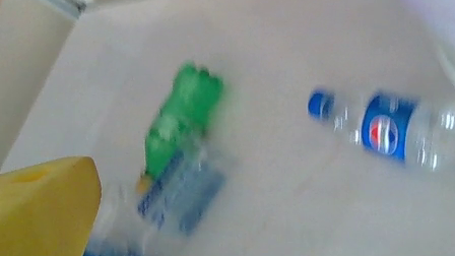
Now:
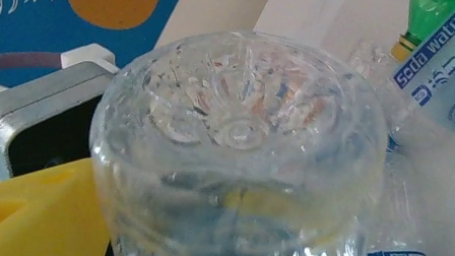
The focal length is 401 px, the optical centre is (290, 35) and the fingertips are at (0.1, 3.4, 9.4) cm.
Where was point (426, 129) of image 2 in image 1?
[165, 242]
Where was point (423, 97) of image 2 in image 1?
[160, 218]
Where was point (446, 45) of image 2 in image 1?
[173, 176]
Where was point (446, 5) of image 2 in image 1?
[170, 147]
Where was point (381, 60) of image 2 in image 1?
[127, 197]
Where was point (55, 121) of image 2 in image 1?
out of view
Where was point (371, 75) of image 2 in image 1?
[119, 211]
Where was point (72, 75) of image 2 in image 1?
out of view
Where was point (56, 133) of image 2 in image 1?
out of view
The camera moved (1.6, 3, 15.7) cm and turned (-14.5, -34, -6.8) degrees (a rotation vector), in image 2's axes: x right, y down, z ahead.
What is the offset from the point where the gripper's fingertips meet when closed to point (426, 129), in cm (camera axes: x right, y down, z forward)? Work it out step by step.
In image 1: (165, 242)
Lens distortion: small, but the point shifts too little to triangulate reliably
Depth ≈ 31.0 cm
Right of the camera = (x − centre x) × depth ÷ focal length = (426 − 290) × 31.0 ÷ 401 = 10.5 cm
Down from the camera = (y − centre y) × depth ÷ focal length = (129 − 35) × 31.0 ÷ 401 = 7.3 cm
From the fingertips = (right, down, depth) − fingertips = (10.5, 7.3, 31.0) − (0.1, 3.4, 9.4) = (10.4, 3.9, 21.6) cm
Is that point where the fingertips would close? no
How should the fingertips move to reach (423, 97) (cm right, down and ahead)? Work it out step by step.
In image 1: (160, 218)
Lens distortion: small, but the point shifts too little to triangulate reliably
Depth ≈ 29.4 cm
Right of the camera = (x − centre x) × depth ÷ focal length = (423 − 290) × 29.4 ÷ 401 = 9.8 cm
Down from the camera = (y − centre y) × depth ÷ focal length = (97 − 35) × 29.4 ÷ 401 = 4.5 cm
From the fingertips = (right, down, depth) − fingertips = (9.8, 4.5, 29.4) − (0.1, 3.4, 9.4) = (9.7, 1.1, 20.0) cm
Is that point where the fingertips would close? no
